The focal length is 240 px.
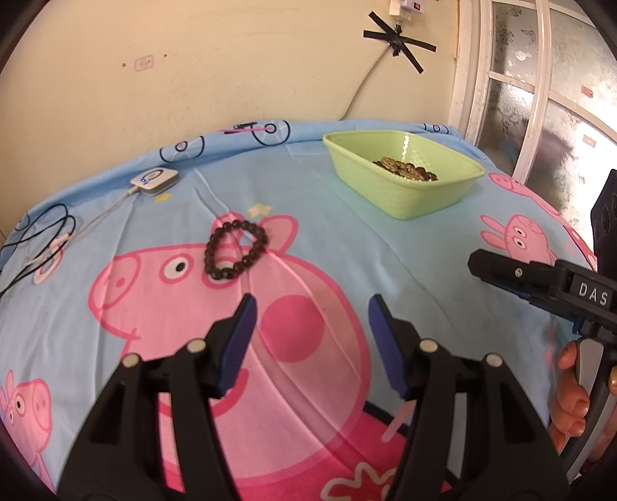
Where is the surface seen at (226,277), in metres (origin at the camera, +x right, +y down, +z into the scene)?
(-0.065, 0.024, 0.173)

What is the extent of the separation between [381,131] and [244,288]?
308mm

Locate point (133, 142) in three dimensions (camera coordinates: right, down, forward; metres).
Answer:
(-0.314, -0.183, 0.302)

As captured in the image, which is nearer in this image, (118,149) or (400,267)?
(400,267)

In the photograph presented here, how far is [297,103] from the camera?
1.298 ft

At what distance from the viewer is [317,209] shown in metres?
0.25

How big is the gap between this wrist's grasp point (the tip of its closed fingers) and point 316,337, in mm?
25

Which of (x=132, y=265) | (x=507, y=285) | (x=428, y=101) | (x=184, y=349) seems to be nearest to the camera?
(x=184, y=349)

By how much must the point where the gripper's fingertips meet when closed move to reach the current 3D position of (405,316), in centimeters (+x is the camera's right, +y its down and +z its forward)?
(6.5, 1.4, 2.0)

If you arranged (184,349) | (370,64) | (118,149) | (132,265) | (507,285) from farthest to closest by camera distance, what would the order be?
1. (370,64)
2. (118,149)
3. (132,265)
4. (507,285)
5. (184,349)

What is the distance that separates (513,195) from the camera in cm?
30.4

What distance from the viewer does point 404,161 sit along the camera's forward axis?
35.2 cm

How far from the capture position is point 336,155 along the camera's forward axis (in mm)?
271

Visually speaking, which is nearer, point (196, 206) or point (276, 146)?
point (196, 206)

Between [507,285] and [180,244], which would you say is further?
[180,244]

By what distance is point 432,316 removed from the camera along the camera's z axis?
149 millimetres

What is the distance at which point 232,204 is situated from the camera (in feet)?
0.84

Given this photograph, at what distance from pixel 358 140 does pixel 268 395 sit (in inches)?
12.93

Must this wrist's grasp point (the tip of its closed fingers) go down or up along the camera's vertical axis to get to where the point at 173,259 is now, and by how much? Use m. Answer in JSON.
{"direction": "up", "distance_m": 0.023}

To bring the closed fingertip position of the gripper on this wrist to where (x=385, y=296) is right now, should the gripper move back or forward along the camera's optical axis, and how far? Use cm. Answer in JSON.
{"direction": "forward", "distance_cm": 3.4}

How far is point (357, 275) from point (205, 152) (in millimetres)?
320

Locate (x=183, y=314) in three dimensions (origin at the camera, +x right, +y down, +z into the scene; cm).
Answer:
(-9.2, 4.9, 14.9)

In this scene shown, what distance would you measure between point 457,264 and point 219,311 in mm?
201

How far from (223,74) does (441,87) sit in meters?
0.56

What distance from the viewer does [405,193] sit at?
202mm

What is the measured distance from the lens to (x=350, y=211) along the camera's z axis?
246mm

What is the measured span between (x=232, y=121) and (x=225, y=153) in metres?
0.07
